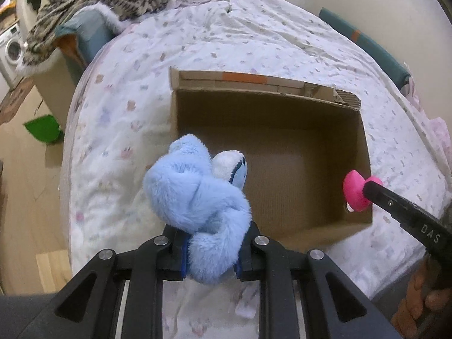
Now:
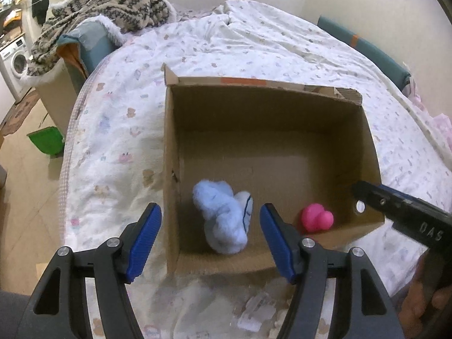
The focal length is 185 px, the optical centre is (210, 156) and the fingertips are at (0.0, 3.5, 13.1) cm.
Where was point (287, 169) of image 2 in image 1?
[284, 166]
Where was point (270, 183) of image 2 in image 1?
[266, 178]
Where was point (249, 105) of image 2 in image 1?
[249, 107]
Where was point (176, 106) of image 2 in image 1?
[180, 107]
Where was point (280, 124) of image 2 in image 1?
[278, 123]
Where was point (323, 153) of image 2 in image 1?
[318, 151]
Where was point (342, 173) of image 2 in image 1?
[335, 172]
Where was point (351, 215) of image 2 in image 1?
[341, 214]
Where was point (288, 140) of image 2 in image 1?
[286, 138]
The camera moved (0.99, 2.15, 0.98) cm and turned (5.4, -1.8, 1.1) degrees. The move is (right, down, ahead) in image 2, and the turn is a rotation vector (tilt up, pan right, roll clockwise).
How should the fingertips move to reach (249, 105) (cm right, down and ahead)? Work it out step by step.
In image 1: (249, 107)
Lens distortion: small
Corrected for the turn = (249, 107) rotated by (-5.4, 1.8, -1.1) degrees = (253, 124)
Parallax in y = 124 - 105 = 19 px
Pixels from centre = 124 - 156 = -32 px
Depth = (focal length * move down - pixels from centre * move ahead) / parallax = (185 * 2.15 - (-32) * 0.98) / 19 = (397.75 - (-31.36)) / 19 = 429.11 / 19 = 22.6 cm
Right of the camera ≈ 5.0 cm
Down from the camera ≈ -6.6 cm
Offset = (right, down, depth) - fingertips = (5.0, -6.6, 22.6) - (0.0, 3.5, 13.1) = (5.0, -10.1, 9.5) cm
Would closing now pinch that exact spot? no
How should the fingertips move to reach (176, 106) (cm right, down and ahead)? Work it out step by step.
In image 1: (180, 107)
Lens distortion: small
Corrected for the turn = (180, 107) rotated by (-5.4, 1.8, -1.1) degrees = (186, 126)
Parallax in y = 126 - 106 = 20 px
Pixels from centre = 126 - 156 = -30 px
Depth = (focal length * move down - pixels from centre * move ahead) / parallax = (185 * 2.15 - (-30) * 0.98) / 20 = (397.75 - (-29.4)) / 20 = 427.15 / 20 = 21.4 cm
Right of the camera ≈ -4.1 cm
Down from the camera ≈ -6.0 cm
Offset = (right, down, depth) - fingertips = (-4.1, -6.0, 21.4) - (0.0, 3.5, 13.1) = (-4.1, -9.5, 8.3) cm
Would closing now pinch that exact spot? no
